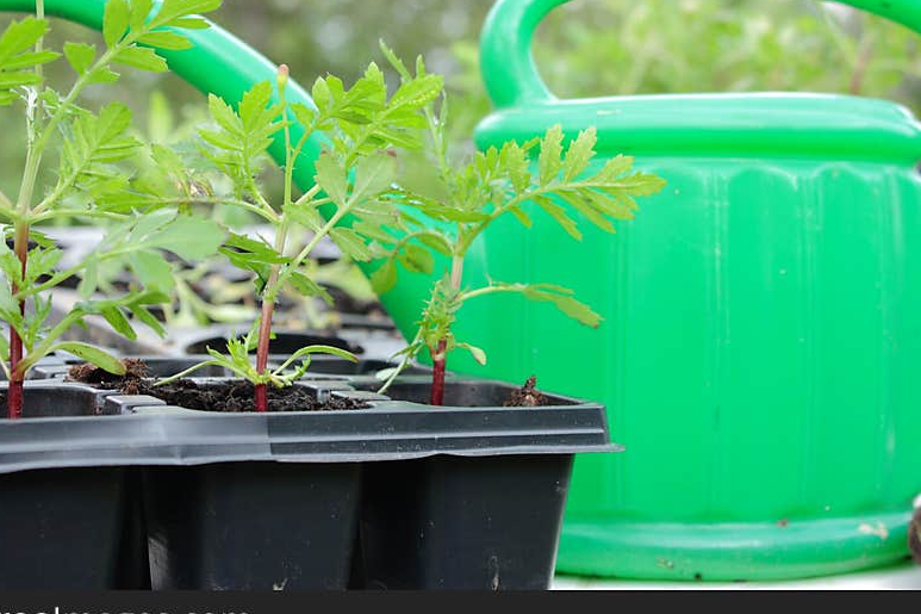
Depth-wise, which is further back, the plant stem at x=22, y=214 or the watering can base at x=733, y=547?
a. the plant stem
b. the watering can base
b

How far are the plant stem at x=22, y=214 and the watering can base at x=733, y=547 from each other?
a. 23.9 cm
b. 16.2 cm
a

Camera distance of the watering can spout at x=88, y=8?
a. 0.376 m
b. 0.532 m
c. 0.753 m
b

